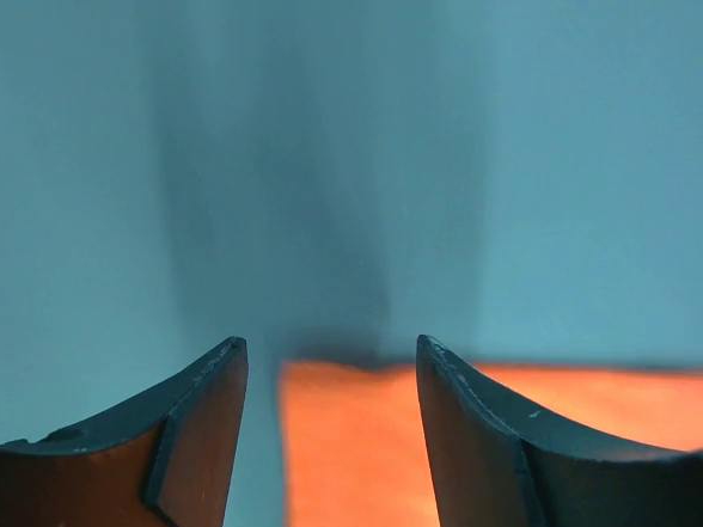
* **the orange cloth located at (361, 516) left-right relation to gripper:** right
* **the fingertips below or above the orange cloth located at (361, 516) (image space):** above
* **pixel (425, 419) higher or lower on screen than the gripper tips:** lower
